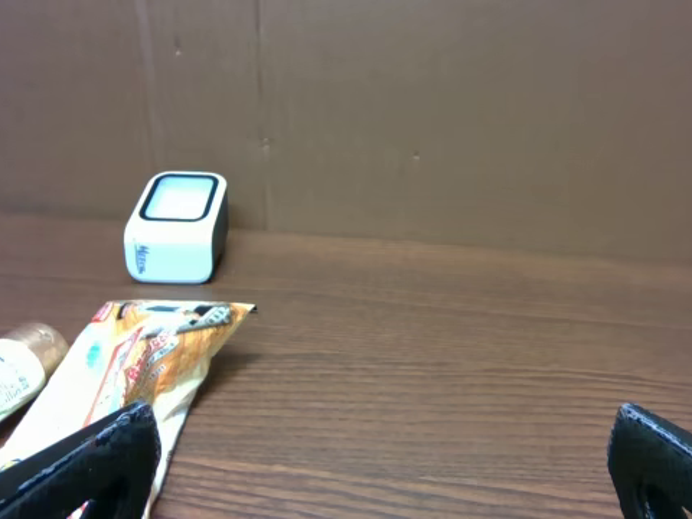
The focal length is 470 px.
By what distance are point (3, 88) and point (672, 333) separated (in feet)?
2.73

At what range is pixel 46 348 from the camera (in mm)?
354

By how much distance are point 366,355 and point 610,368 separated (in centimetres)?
22.0

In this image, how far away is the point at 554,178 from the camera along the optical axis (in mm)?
573

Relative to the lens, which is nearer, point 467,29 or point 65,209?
point 467,29

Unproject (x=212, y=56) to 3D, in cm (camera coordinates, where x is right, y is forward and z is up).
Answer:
(-15.7, 56.3, 24.0)

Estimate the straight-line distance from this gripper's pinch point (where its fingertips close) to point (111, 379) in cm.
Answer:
27.6

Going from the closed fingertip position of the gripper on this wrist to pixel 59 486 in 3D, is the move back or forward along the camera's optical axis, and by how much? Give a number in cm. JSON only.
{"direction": "back", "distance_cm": 2.4}

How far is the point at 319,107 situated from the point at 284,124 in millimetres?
49

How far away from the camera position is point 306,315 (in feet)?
1.54

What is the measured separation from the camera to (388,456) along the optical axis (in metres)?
0.32

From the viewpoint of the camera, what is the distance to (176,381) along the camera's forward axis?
12.96 inches

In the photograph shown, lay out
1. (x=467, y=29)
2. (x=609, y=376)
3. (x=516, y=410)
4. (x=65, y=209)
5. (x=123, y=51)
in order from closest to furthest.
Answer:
(x=516, y=410)
(x=609, y=376)
(x=467, y=29)
(x=123, y=51)
(x=65, y=209)

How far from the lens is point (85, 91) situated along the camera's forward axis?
0.60m

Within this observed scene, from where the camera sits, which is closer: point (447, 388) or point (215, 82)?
point (447, 388)

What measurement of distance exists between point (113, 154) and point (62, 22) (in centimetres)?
15.8

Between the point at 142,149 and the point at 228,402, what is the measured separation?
0.41 m

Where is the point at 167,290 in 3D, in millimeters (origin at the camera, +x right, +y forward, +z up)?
(-186, 505, -33)

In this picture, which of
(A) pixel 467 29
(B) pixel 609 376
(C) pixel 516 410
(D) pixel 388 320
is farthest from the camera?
(A) pixel 467 29

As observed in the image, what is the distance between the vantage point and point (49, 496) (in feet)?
0.23

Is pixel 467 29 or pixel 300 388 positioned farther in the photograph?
pixel 467 29

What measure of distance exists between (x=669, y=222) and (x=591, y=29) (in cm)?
26.9

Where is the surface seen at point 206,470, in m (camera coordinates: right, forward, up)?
(-0.088, 0.303, -0.134)

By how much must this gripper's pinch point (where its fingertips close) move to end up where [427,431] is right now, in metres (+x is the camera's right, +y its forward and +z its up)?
(0.052, 0.239, -0.090)

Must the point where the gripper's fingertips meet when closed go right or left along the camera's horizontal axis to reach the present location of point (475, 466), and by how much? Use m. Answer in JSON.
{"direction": "right", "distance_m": 0.080}

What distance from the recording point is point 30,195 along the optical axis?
67.8 centimetres

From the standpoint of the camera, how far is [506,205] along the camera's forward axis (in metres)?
0.60
